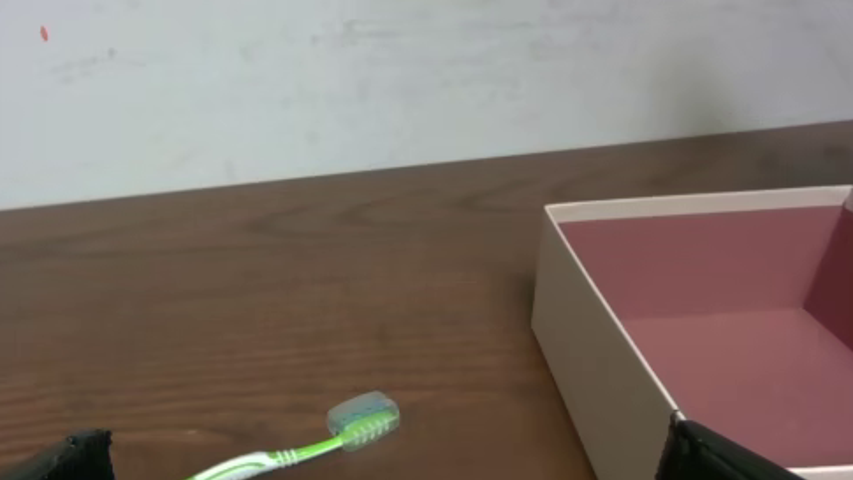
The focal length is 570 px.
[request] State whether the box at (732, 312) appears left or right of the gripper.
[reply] right
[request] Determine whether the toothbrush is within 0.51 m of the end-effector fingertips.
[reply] yes
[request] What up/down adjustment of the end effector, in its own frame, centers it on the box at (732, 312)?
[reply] 0.136 m down
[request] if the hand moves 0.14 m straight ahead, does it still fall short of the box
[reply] yes
